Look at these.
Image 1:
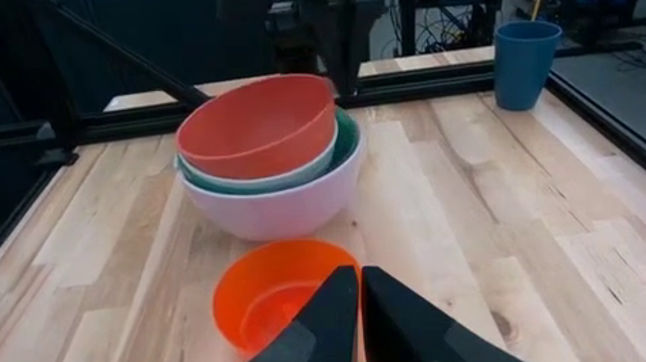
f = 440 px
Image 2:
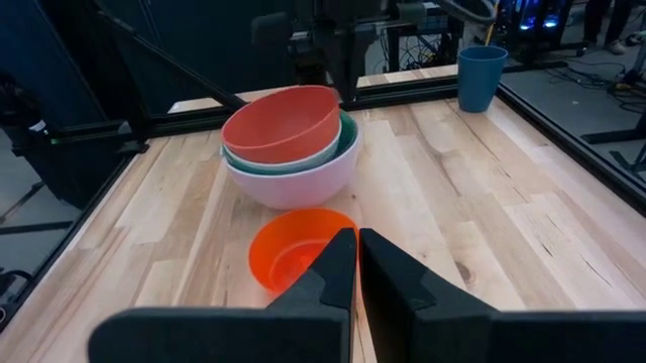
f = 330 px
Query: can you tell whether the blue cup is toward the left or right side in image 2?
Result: Right.
